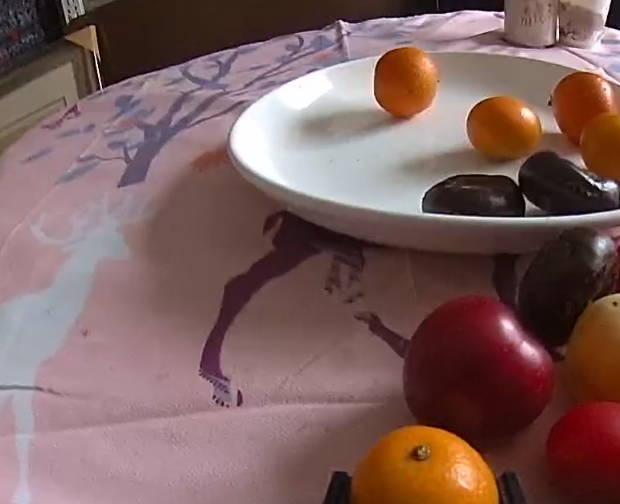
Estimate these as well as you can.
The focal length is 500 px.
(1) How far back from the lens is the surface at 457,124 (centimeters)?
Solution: 30.7
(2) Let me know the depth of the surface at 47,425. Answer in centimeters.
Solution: 16.9
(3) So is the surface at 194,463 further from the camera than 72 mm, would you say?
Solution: Yes
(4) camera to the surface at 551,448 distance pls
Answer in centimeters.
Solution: 10.6
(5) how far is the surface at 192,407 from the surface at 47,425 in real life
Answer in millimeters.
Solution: 67
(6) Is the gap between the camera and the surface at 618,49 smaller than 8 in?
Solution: No
